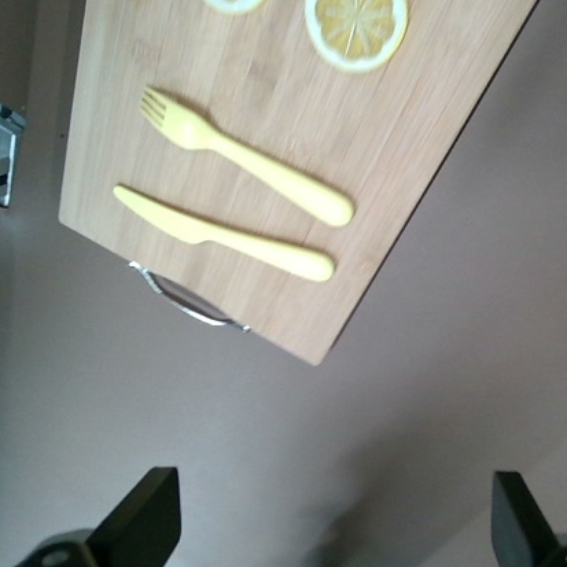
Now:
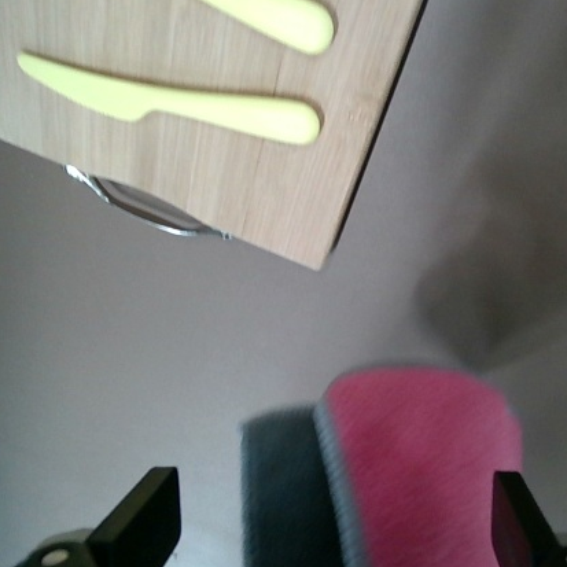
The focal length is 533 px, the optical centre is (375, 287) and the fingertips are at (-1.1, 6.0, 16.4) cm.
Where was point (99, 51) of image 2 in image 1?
[177, 194]
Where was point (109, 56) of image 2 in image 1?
[183, 199]
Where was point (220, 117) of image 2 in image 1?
[258, 253]
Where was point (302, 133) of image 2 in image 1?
[319, 274]
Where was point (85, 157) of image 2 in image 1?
[148, 259]
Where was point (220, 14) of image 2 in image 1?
[272, 189]
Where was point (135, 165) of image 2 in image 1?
[186, 271]
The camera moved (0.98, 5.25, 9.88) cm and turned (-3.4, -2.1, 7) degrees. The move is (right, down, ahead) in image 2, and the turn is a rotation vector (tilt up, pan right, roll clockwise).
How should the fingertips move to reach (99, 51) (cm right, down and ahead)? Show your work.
Same point in image 1: (177, 194)
Lens distortion: small
Without the rotation = (177, 194) rotated by (3.4, 2.1, -7) degrees = (185, 186)
Parallax in y = 186 - 51 = 135 px
Pixels from centre = 186 - 287 = -101 px
Depth = (focal length * move down - pixels from centre * move ahead) / parallax = (533 * 5.25 - (-101) * 9.88) / 135 = (2798.25 - (-997.88)) / 135 = 3796.13 / 135 = 28.1 cm
Right of the camera ≈ -14.7 cm
Down from the camera ≈ -12.6 cm
Offset = (right, down, depth) - fingertips = (-14.7, -12.6, 28.1) - (-1.1, 6.0, 16.4) = (-13.6, -18.6, 11.7) cm
Between the fingers? no
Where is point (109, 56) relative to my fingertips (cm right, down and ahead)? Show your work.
Same point in image 1: (183, 199)
Lens distortion: small
Without the rotation = (183, 199) rotated by (3.4, 2.1, -7) degrees = (192, 191)
Parallax in y = 191 - 56 = 135 px
Pixels from centre = 191 - 287 = -96 px
Depth = (focal length * move down - pixels from centre * move ahead) / parallax = (533 * 5.25 - (-96) * 9.88) / 135 = (2798.25 - (-948.48)) / 135 = 3746.73 / 135 = 27.8 cm
Right of the camera ≈ -14.1 cm
Down from the camera ≈ -12.2 cm
Offset = (right, down, depth) - fingertips = (-14.1, -12.2, 27.8) - (-1.1, 6.0, 16.4) = (-13.0, -18.2, 11.4) cm
Between the fingers? no
